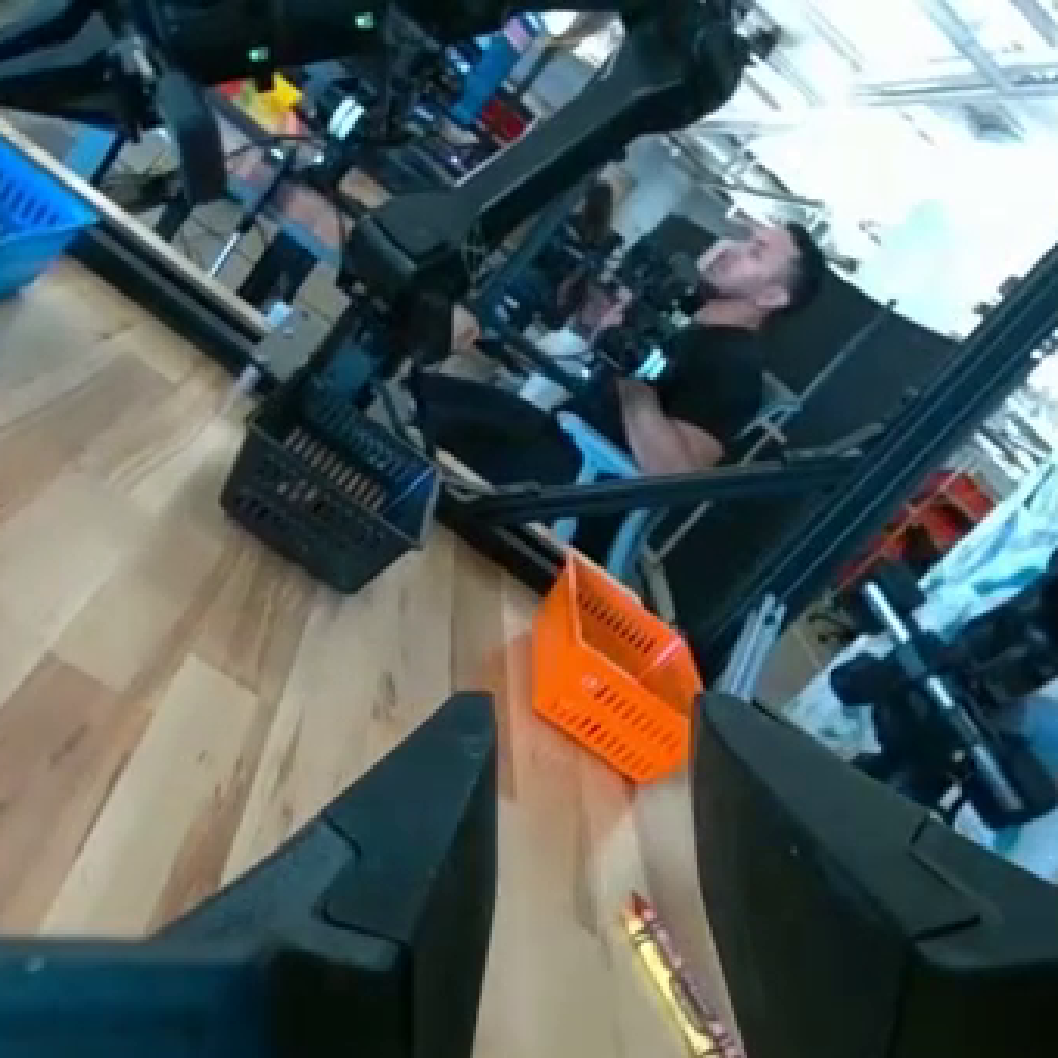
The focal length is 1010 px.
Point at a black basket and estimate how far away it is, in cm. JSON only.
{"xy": [331, 493], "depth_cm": 52.8}
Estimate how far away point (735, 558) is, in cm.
86.9
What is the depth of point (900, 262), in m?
3.716
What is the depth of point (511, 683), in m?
0.626
